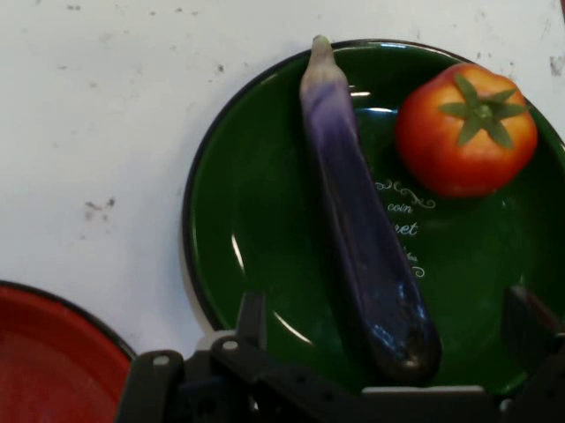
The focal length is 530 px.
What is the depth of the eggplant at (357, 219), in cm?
29.9
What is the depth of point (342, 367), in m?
0.29
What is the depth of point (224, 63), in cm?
36.3
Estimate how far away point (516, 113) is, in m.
0.28
